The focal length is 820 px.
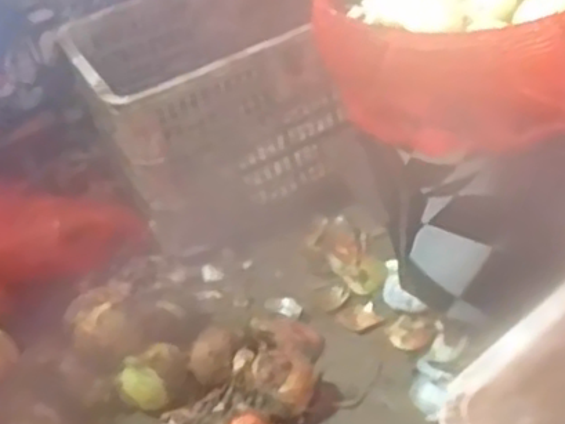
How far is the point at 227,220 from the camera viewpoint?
129.6 centimetres

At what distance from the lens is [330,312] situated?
1123mm

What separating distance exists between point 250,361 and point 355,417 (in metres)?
0.142

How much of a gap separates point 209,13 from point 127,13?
0.142 metres

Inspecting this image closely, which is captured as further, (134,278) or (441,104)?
(134,278)

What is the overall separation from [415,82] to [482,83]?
0.068m

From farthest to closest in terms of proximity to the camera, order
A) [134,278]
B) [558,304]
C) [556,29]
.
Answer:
1. [134,278]
2. [556,29]
3. [558,304]

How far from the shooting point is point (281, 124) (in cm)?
126.6

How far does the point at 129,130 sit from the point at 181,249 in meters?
0.218

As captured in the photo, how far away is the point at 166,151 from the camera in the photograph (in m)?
1.198

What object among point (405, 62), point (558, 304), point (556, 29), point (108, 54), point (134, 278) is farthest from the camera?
point (108, 54)

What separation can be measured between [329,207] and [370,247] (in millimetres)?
114

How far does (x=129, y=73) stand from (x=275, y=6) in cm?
28.7

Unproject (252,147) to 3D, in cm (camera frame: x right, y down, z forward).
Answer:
(-4.3, -9.9, 126.4)

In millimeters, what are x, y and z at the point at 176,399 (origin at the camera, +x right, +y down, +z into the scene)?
(-128, 233, 1079)

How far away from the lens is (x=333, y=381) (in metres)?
1.029

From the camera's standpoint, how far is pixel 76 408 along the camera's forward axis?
107.2cm

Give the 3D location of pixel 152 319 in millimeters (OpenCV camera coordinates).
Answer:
(-162, 138, 1116)

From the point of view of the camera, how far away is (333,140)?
1.313 metres

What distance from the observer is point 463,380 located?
508mm

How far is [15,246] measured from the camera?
1258 mm

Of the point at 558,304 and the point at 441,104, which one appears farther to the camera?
the point at 441,104
